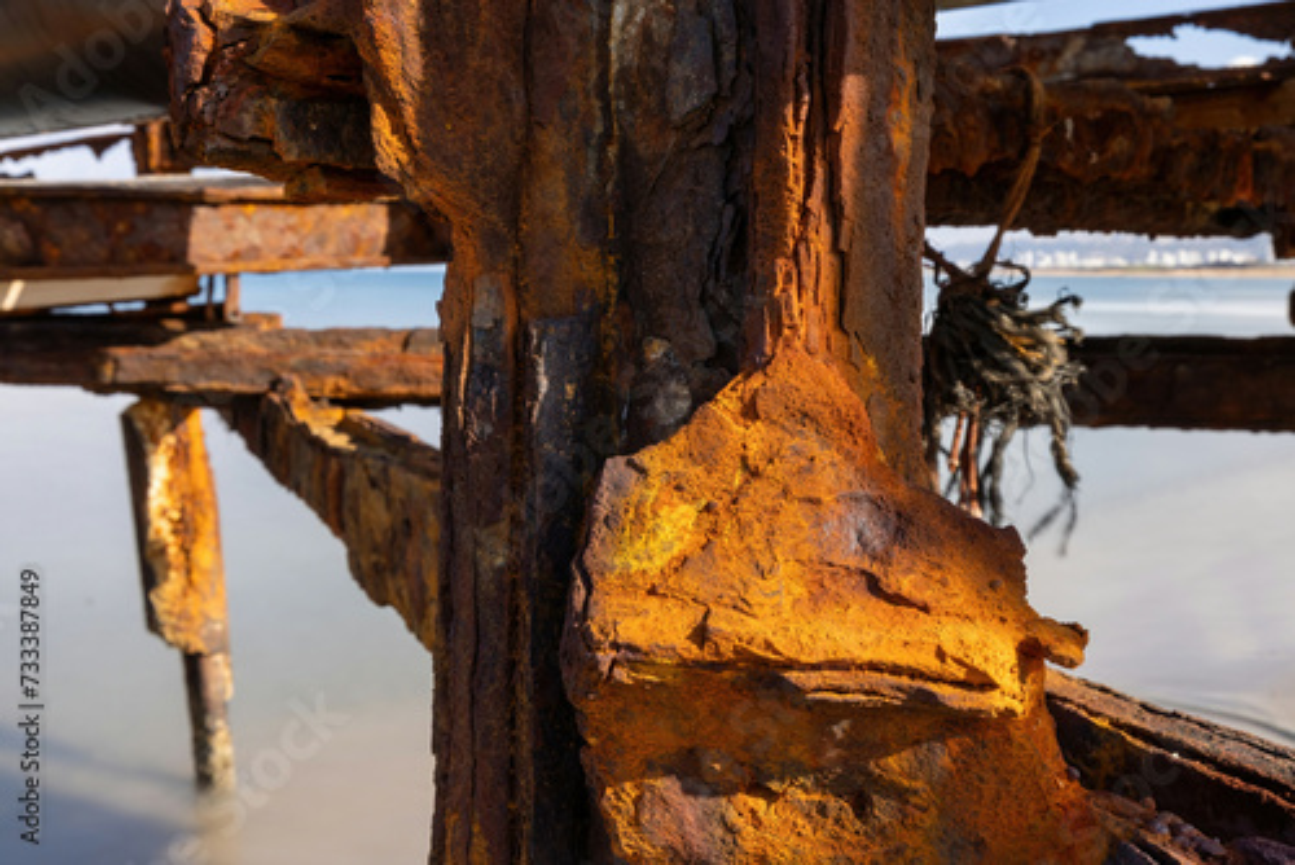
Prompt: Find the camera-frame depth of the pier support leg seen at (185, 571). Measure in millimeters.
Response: Around 3788 mm

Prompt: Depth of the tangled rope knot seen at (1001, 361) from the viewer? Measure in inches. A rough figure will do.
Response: Around 82 in

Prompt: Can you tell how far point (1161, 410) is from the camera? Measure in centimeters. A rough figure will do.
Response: Around 287 cm

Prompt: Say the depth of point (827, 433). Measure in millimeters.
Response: Around 1423 mm

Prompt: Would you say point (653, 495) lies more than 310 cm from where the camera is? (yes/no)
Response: No

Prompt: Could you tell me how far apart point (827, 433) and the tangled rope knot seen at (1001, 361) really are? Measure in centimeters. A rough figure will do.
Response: Around 70 cm

